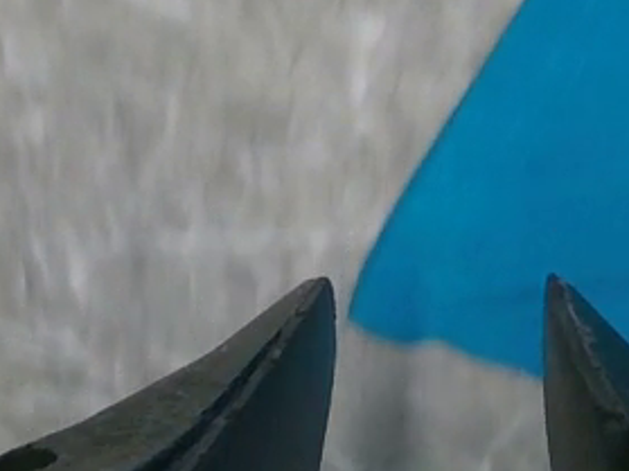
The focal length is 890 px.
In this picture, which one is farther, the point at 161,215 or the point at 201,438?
the point at 161,215

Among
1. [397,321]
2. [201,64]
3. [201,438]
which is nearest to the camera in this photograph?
[201,438]

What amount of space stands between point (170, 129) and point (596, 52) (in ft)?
0.366

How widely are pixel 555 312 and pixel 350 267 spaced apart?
0.407 ft

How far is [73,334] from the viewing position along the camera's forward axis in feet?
0.839

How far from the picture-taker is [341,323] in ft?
0.825

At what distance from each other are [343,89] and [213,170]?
1.58 inches

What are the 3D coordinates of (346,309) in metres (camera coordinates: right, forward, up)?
(0.009, 0.250, -0.021)

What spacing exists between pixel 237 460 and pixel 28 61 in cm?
16.5

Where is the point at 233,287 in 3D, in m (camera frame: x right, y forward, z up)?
(-0.021, 0.249, -0.014)

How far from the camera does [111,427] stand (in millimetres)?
92

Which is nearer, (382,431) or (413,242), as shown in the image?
(413,242)

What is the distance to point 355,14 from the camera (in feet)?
0.728

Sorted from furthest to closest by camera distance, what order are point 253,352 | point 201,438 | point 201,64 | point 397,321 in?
point 397,321 → point 201,64 → point 253,352 → point 201,438

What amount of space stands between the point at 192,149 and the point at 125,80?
0.94 inches

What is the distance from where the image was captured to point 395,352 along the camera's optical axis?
0.834 feet

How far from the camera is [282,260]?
0.246 meters

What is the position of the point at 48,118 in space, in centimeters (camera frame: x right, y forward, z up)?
(-6.6, 23.5, 3.0)

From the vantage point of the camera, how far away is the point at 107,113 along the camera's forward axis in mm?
234

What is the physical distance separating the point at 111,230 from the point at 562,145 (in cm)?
12.1

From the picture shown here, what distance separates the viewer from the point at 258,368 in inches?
4.18

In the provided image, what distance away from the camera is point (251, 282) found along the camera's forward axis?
0.248 metres
